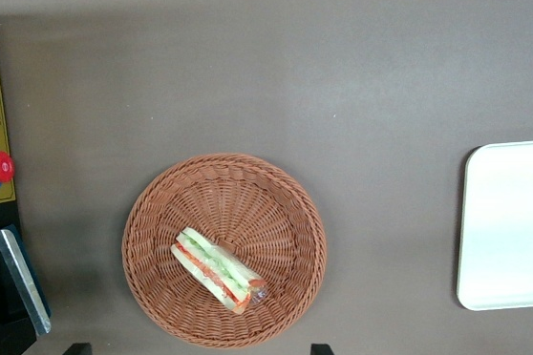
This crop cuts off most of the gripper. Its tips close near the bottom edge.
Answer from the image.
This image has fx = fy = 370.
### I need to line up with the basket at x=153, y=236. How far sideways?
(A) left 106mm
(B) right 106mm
(A)

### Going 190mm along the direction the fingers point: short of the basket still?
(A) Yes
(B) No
(A)

